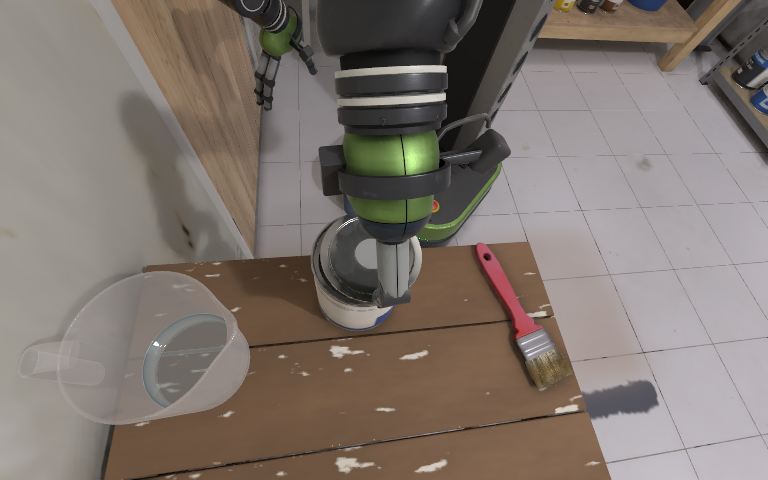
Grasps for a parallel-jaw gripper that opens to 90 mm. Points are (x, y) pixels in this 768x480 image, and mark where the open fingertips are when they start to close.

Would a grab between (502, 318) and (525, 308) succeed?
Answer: Yes

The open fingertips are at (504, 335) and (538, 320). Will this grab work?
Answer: Yes

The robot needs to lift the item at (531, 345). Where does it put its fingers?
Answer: [[499, 313], [523, 303]]

